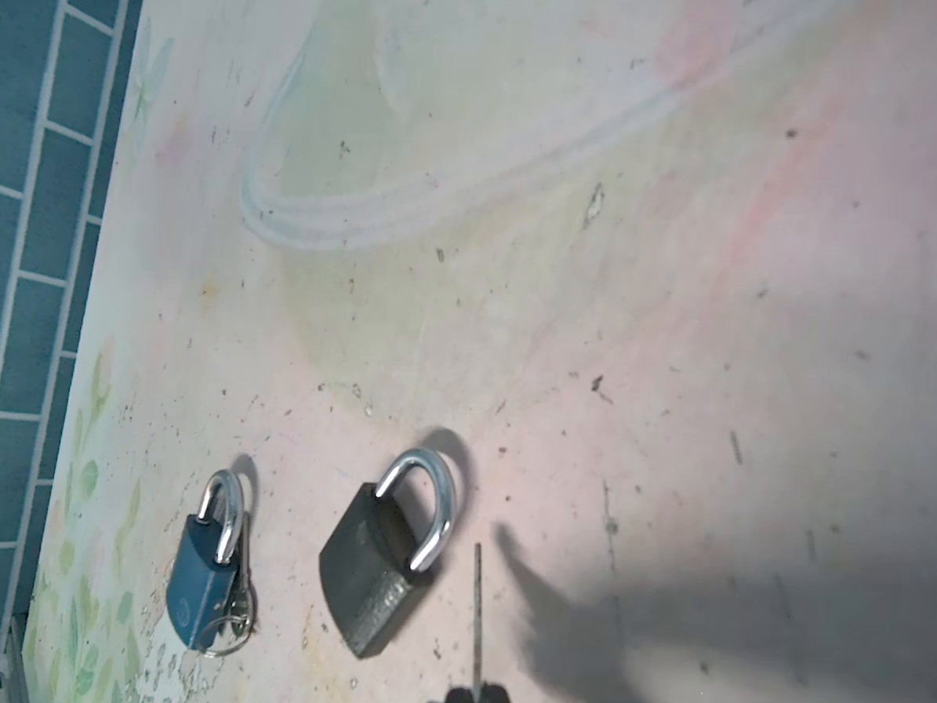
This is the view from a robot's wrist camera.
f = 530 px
What is the true length of the padlock at 372,560, not its size in pixels? Answer: 50 mm
So how far away from us is the padlock at 372,560 in this picture? Answer: 132 mm
